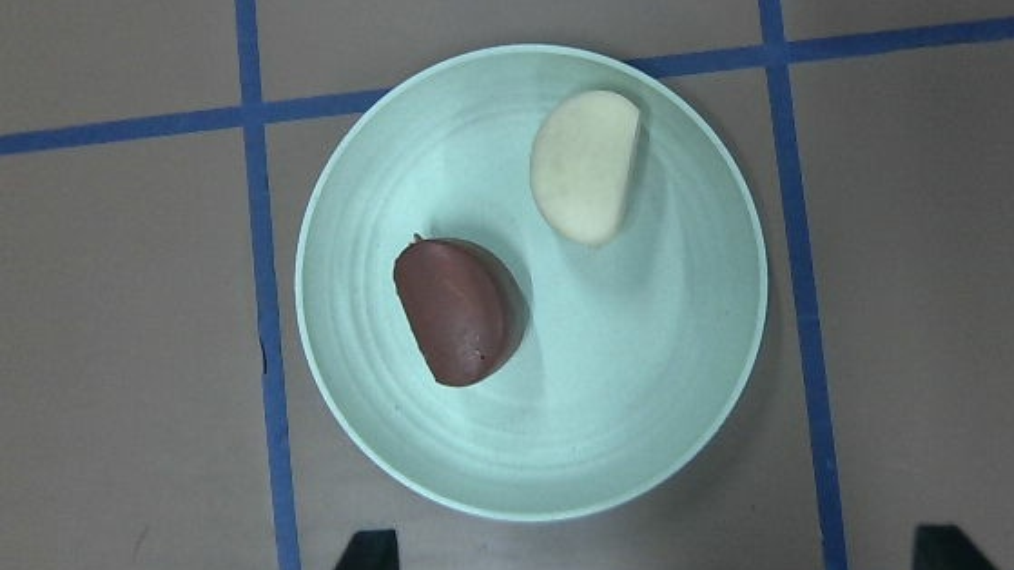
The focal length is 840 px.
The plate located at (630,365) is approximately 0.200 metres in width.
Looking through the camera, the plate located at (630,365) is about 0.371 metres away.
